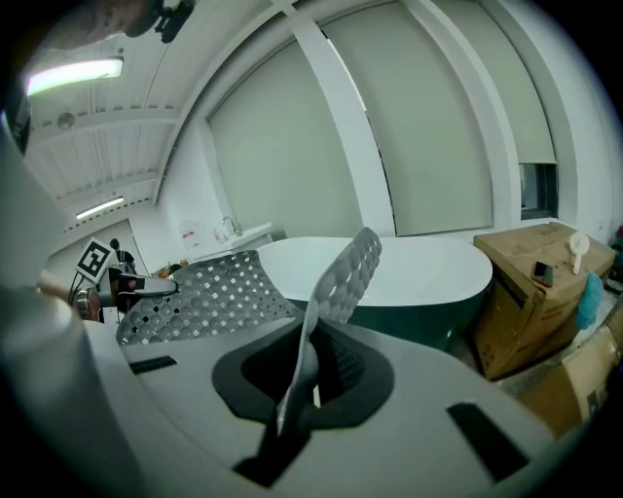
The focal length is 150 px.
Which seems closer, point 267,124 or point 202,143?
point 267,124

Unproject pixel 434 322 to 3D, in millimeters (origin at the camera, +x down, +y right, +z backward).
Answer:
(242, 398, -363)

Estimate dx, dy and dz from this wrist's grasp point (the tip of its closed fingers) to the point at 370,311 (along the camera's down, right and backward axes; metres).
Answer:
(0.145, 0.188, -0.309)

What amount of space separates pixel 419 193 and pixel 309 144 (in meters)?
0.923

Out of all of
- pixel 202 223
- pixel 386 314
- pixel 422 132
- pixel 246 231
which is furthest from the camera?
pixel 202 223

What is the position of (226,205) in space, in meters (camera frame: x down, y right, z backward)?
(-0.543, -1.099, -1.694)

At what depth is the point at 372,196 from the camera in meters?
0.885

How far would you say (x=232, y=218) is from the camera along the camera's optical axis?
1767 mm

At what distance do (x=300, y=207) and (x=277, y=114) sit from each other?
91.0 centimetres

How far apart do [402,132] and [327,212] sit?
830mm

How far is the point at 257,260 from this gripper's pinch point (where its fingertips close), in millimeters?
291

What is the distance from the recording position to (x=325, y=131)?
96.1cm

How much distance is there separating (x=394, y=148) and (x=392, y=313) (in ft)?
3.402

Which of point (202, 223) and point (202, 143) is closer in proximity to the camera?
point (202, 143)

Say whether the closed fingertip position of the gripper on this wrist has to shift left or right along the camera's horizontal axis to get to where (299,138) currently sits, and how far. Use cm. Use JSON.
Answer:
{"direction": "left", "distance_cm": 9.9}

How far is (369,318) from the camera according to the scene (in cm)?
42.9

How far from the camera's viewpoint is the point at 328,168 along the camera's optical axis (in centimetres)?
107.3

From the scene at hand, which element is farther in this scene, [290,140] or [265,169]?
[265,169]

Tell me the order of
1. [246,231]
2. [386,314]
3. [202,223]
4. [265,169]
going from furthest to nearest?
[202,223], [246,231], [265,169], [386,314]

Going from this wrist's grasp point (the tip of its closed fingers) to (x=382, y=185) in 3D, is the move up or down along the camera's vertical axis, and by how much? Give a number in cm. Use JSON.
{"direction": "up", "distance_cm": 44.5}

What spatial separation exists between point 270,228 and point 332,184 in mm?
680

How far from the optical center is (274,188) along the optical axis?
1363 mm

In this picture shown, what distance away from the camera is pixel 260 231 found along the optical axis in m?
1.232

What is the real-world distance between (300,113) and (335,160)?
53.6cm

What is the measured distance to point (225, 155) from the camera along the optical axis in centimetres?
148.0

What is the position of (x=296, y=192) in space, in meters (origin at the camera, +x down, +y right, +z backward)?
(-0.505, -0.140, -1.274)

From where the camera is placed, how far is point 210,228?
190.0cm
